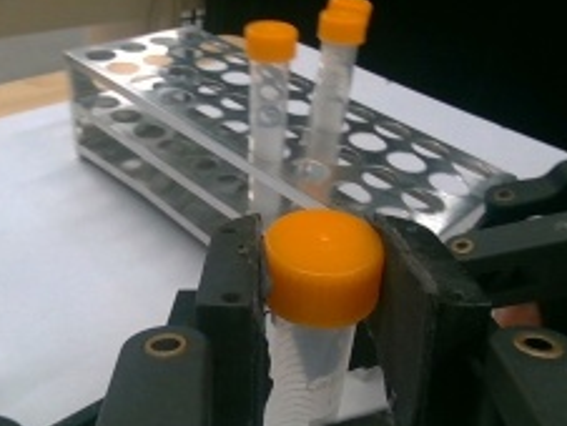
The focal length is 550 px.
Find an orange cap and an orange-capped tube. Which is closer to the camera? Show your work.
Orange cap: at (269, 33), depth ~ 21.5 cm
Orange-capped tube: at (332, 294), depth ~ 9.0 cm
Depths: 9.0 < 21.5
Answer: orange-capped tube
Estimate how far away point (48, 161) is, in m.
0.362
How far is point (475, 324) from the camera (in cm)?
7.4
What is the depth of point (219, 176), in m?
0.288
